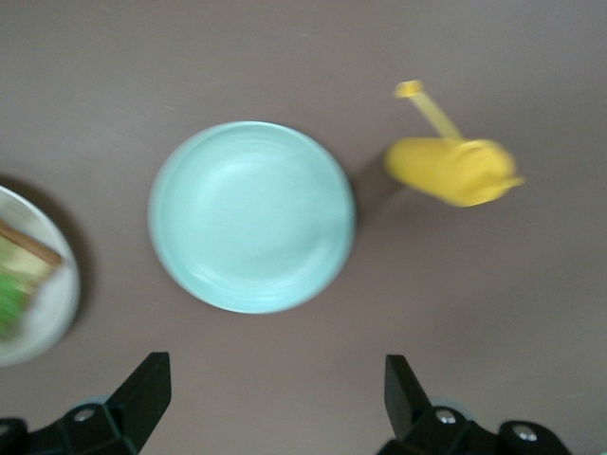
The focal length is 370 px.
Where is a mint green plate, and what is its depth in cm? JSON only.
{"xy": [253, 218], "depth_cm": 38.8}
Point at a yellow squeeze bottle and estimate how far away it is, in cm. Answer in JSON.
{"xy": [467, 172], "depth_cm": 24.7}
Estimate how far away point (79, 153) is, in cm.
36.0
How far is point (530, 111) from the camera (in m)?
0.390
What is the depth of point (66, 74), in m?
0.342
